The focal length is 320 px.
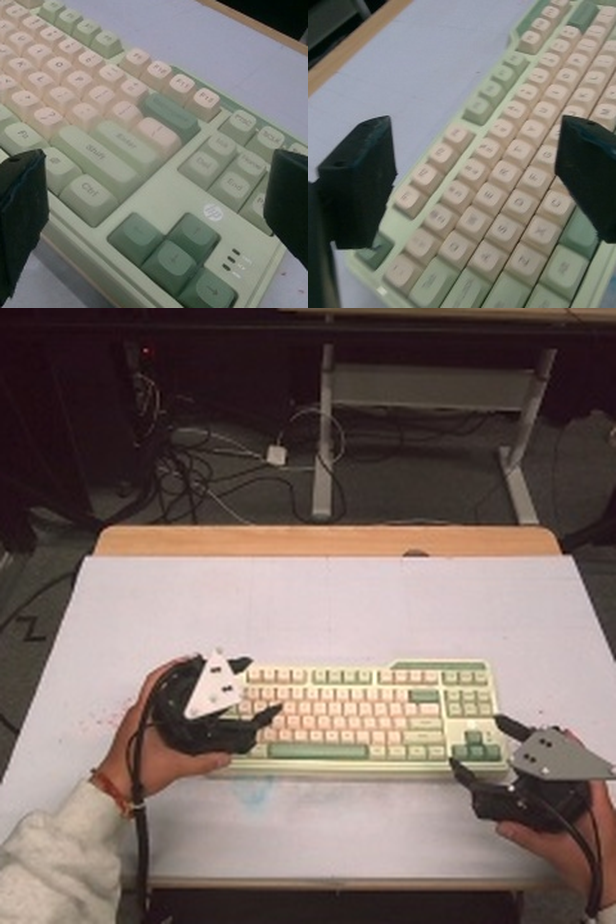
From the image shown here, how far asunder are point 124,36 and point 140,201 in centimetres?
21.9

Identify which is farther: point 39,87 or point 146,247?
point 39,87

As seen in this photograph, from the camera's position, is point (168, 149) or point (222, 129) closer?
point (168, 149)

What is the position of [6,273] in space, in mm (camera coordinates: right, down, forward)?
(-32, 26, 67)

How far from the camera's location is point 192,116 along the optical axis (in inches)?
7.73

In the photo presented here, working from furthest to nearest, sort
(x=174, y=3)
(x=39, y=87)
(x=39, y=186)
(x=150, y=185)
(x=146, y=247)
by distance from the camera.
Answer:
1. (x=174, y=3)
2. (x=39, y=87)
3. (x=150, y=185)
4. (x=146, y=247)
5. (x=39, y=186)

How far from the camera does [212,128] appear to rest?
8.03 inches

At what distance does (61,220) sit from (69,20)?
0.163 m

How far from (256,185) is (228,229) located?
0.111ft

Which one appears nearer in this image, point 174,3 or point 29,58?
point 29,58

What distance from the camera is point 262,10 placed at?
1636mm

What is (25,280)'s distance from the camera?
13.9cm

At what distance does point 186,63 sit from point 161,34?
56 millimetres

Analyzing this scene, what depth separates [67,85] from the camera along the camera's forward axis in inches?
7.81

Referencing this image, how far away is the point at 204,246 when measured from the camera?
0.142 metres

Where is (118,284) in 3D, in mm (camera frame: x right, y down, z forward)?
(-15, 53, 130)

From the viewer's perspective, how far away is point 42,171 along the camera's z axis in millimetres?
91

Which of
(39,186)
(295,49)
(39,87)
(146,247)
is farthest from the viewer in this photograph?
(295,49)

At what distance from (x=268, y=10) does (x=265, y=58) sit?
56.80 inches

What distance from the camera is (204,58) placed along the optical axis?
333 mm

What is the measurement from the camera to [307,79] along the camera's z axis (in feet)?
1.179

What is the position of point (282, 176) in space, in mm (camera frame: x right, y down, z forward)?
(36, 6, 94)

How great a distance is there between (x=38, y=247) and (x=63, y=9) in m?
0.184
